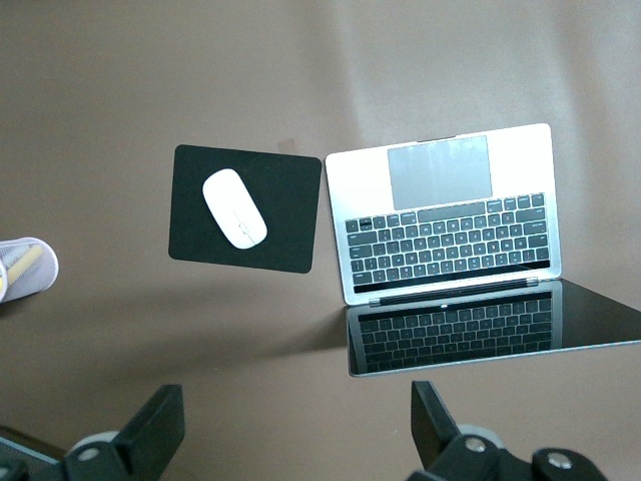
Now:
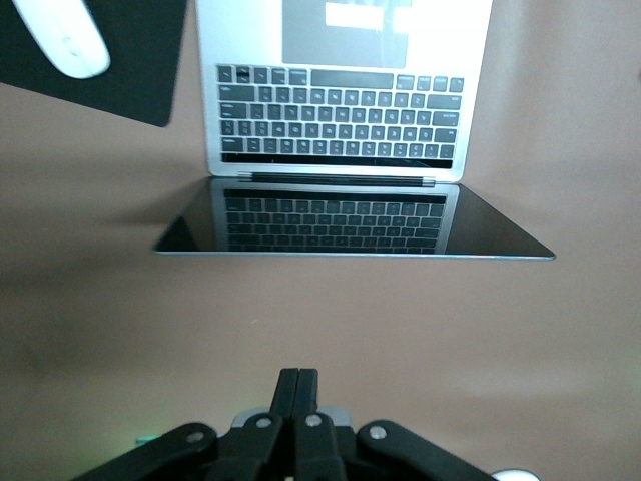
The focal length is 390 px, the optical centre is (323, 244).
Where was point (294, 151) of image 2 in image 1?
[413, 275]
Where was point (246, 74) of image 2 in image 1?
[368, 223]
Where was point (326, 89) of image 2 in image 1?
[431, 223]
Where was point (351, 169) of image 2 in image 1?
[462, 282]
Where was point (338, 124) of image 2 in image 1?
[445, 248]
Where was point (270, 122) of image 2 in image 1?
[390, 256]
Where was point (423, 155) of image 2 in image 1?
[522, 260]
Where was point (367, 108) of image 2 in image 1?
[467, 231]
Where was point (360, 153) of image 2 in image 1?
[467, 268]
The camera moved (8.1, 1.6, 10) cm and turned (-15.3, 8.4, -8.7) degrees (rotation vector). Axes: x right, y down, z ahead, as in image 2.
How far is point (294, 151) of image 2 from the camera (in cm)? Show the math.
Same point in image 1: (413, 275)
Lens distortion: small
Corrected for the turn = (413, 275) rotated by (15.3, -8.4, 8.7) degrees = (357, 180)
Shift in x = 357 − 294 = 63 px
Pixels from centre = 357 − 323 = 34 px
Depth = (focal length × move right − pixels from centre × move ahead) / shift = (390 × 8.1 − 34 × 10) / 63 = (3159 − 340) / 63 = 2819 / 63 = 44.7 cm
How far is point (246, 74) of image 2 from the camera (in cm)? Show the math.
Same point in image 1: (368, 223)
Lens distortion: small
Corrected for the turn = (368, 223) rotated by (15.3, -8.4, 8.7) degrees = (322, 118)
Shift in x = 322 − 246 = 76 px
Pixels from centre = 322 − 323 = -1 px
Depth = (focal length × move right − pixels from centre × move ahead) / shift = (390 × 8.1 − (-1) × 10) / 76 = (3159 − (-10)) / 76 = 3169 / 76 = 41.7 cm
